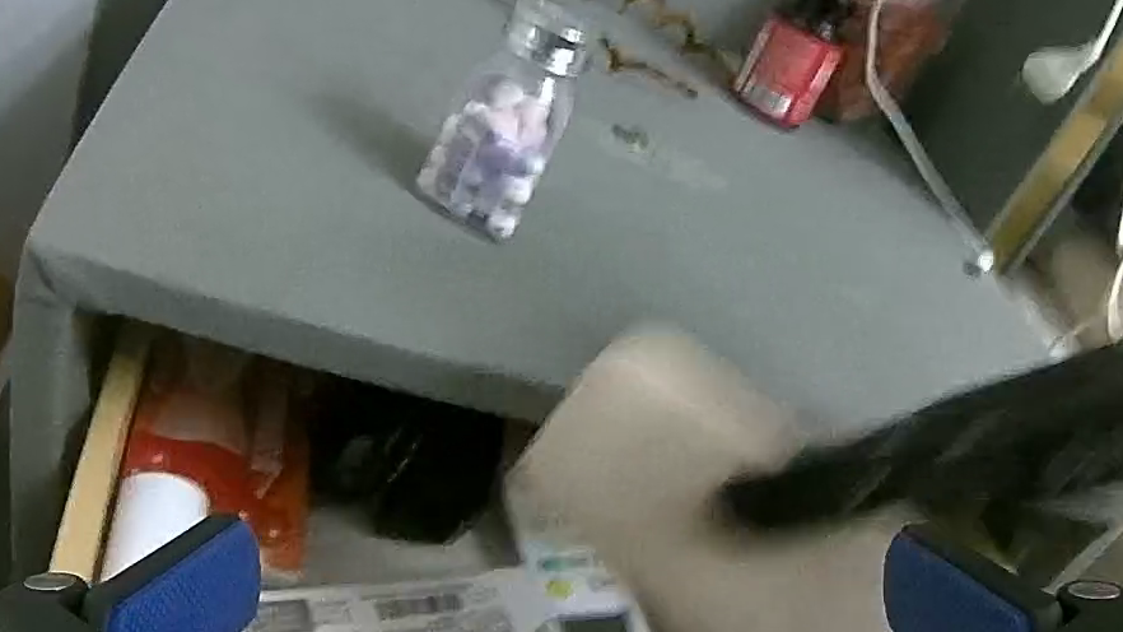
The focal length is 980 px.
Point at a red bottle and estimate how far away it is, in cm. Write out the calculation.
Position in the image: (793, 56)
Endpoints: (760, 31), (835, 72)
Size in the image = sqrt((835 - 760)^2 + (72 - 31)^2) = 85 px
Physical size ≈ 6.1 cm
Distance from the camera = focal length * physical size / size in the image = 980 * 6.1 / 85 = 70.3 cm
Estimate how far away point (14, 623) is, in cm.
8.5
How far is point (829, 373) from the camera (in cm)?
41.5
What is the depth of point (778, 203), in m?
0.55
